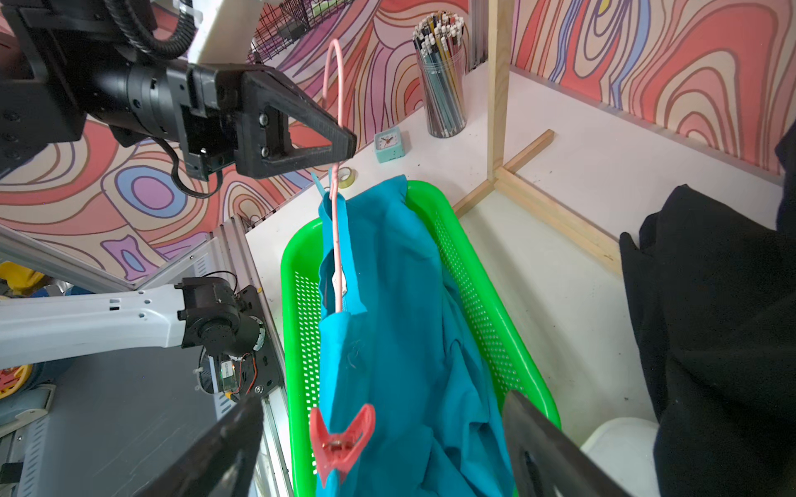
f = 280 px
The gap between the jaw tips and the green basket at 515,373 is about 9.7 in.
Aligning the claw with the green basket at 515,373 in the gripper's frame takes 5.1 in right and 6.0 in down.
